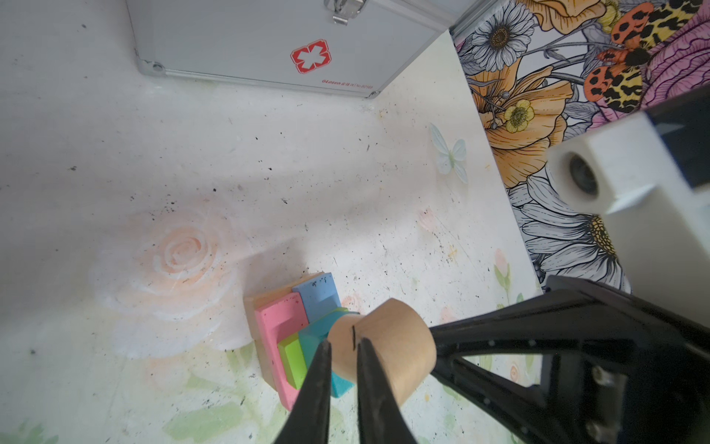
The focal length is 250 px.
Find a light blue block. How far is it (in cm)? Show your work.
Location: (319, 296)
Edges: (303, 304), (335, 288)
Span in the image = sqrt((335 - 303)^2 + (304 - 288)^2) = 36 px
Actual span ≈ 2.6 cm
Distance = focal length * actual span / span in the image = 250 * 2.6 / 36 = 18.1 cm
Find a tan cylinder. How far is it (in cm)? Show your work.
Location: (395, 329)
Edges: (336, 322), (432, 369)
Span in the image = sqrt((432 - 336)^2 + (369 - 322)^2) = 107 px
Actual span ≈ 4.8 cm
Distance = focal length * actual span / span in the image = 250 * 4.8 / 107 = 11.2 cm
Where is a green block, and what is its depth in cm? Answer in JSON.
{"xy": [289, 346], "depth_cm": 14.9}
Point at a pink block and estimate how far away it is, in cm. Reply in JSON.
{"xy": [282, 318], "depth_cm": 16.3}
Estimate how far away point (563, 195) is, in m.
0.120
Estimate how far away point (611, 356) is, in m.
0.091
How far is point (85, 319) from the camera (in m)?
0.144
